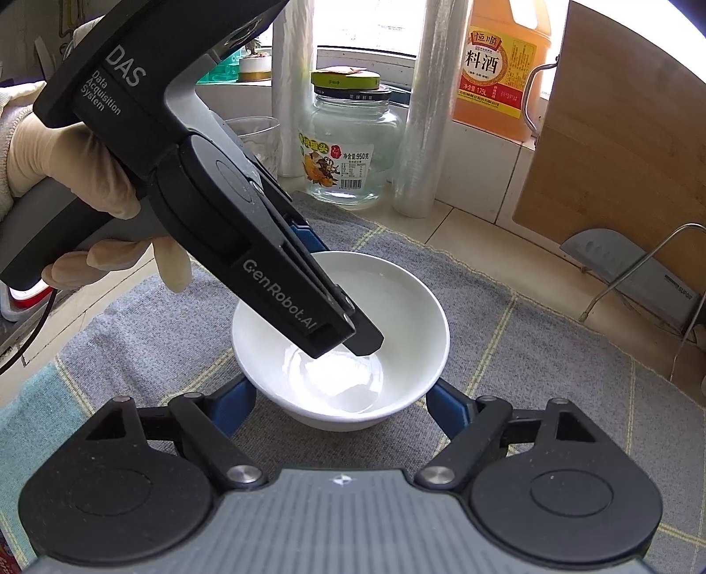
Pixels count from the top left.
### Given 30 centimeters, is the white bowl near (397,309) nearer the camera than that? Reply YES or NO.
YES

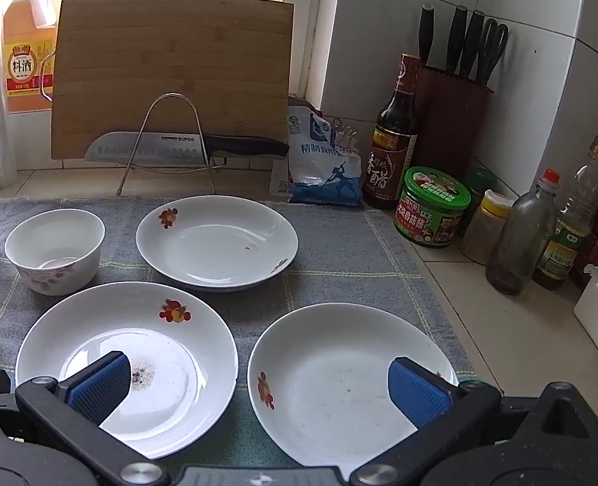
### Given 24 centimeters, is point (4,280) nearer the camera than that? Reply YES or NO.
NO

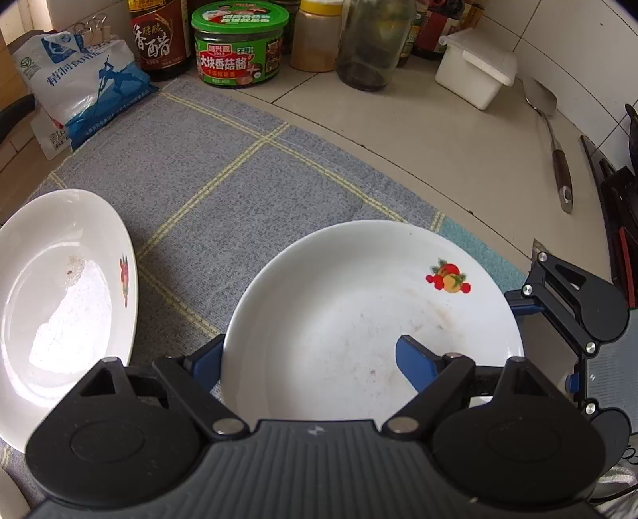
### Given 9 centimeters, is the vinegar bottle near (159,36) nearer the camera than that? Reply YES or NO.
NO

